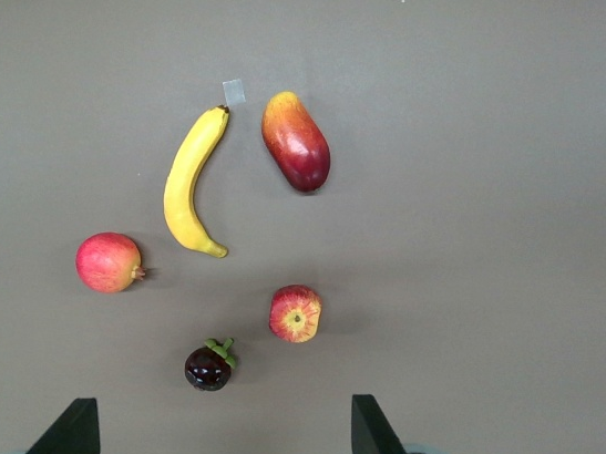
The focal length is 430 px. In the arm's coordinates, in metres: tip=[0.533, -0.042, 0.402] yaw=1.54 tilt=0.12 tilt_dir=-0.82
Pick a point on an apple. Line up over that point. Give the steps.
Apple: at (297, 305)
Spot straight below the gripper: (273, 238)
Error right in the picture ≈ 0.031 m
Error up in the picture ≈ -0.072 m
Picture right, in the arm's axes = (cos(yaw), sin(yaw)) = (cos(1.54), sin(1.54)) = (0.031, 1.000)
Picture up, in the arm's axes = (-sin(yaw), cos(yaw)) = (-1.000, 0.031)
Move = error right × picture right + error up × picture up = 0.031 × (0.031, 1.000) + (-0.072) × (-1.000, 0.031) = (0.073, 0.029) m
Target = tip + move = (0.533, -0.042) + (0.073, 0.029) = (0.606, -0.013) m
Distance to move = √(0.073² + 0.029²) = 0.079 m
Lined up already (within 0.02 m)? 0.079 ≥ 0.02, so no
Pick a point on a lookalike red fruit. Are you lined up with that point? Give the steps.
Lookalike red fruit: at (110, 256)
Spot straight below the gripper: (273, 238)
Error right in the picture ≈ -0.195 m
Error up in the picture ≈ -0.011 m
Picture right, in the arm's axes = (cos(yaw), sin(yaw)) = (cos(1.54), sin(1.54)) = (0.031, 1.000)
Picture up, in the arm's axes = (-sin(yaw), cos(yaw)) = (-1.000, 0.031)
Move = error right × picture right + error up × picture up = -0.195 × (0.031, 1.000) + (-0.011) × (-1.000, 0.031) = (0.005, -0.195) m
Target = tip + move = (0.533, -0.042) + (0.005, -0.195) = (0.538, -0.237) m
Distance to move = √(0.005² + (-0.195)²) = 0.195 m
Lined up (within 0.02 m)? 0.195 ≥ 0.02, so no
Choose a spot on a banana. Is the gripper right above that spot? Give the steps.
Banana: at (205, 133)
Spot straight below the gripper: (273, 238)
Error right in the picture ≈ -0.077 m
Error up in the picture ≈ 0.134 m
Picture right, in the arm's axes = (cos(yaw), sin(yaw)) = (cos(1.54), sin(1.54)) = (0.031, 1.000)
Picture up, in the arm's axes = (-sin(yaw), cos(yaw)) = (-1.000, 0.031)
Move = error right × picture right + error up × picture up = -0.077 × (0.031, 1.000) + 0.134 × (-1.000, 0.031) = (-0.136, -0.073) m
Target = tip + move = (0.533, -0.042) + (-0.136, -0.073) = (0.397, -0.115) m
Distance to move = √((-0.136)² + (-0.073)²) = 0.154 m
Lined up (within 0.02 m)? 0.154 ≥ 0.02, so no
